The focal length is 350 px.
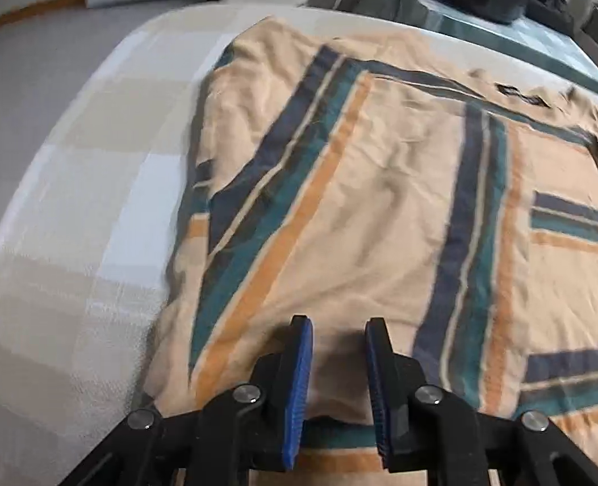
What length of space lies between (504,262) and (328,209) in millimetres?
98

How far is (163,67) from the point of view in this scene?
248 mm

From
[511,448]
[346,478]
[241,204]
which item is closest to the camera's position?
[511,448]

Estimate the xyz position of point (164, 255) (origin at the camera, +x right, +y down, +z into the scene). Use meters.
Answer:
(-0.068, 0.006, 0.167)

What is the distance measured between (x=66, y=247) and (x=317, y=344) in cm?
14.5

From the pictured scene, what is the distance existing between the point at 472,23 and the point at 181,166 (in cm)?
79.6

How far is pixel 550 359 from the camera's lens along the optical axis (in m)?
0.142

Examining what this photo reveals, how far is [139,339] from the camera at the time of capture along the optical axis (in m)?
0.145

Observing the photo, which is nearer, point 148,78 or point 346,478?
point 346,478

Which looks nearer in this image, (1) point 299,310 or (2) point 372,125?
(1) point 299,310

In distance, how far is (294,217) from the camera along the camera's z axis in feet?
0.541

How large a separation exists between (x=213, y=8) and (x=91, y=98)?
182mm

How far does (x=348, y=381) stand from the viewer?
0.422 ft

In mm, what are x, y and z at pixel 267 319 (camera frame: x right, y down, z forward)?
(-13, 31, 138)

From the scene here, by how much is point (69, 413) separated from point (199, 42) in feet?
0.983

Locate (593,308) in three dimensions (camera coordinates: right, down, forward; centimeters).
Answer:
(18.5, 4.2, 16.0)

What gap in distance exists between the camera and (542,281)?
0.164m

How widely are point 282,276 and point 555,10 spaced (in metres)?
1.347

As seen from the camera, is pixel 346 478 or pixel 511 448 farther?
pixel 346 478

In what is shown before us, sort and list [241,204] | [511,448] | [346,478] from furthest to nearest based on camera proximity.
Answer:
1. [241,204]
2. [346,478]
3. [511,448]

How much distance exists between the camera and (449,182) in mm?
185

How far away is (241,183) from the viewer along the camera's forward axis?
0.171 metres

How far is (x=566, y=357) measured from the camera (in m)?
0.143
